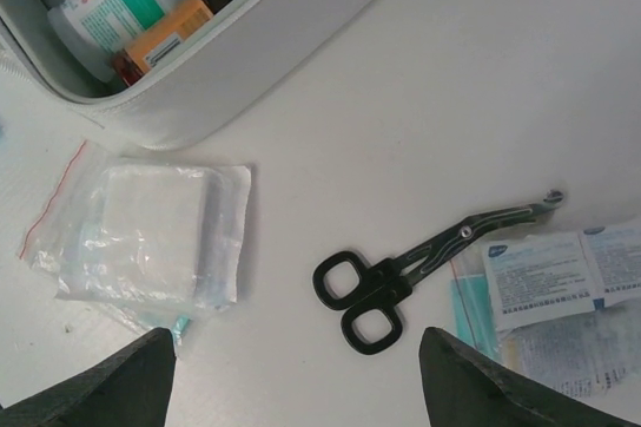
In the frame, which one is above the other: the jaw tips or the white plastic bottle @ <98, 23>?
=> The white plastic bottle @ <98, 23>
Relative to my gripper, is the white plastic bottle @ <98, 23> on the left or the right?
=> Left
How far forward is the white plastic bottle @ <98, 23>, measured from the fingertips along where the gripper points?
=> 19.7 cm
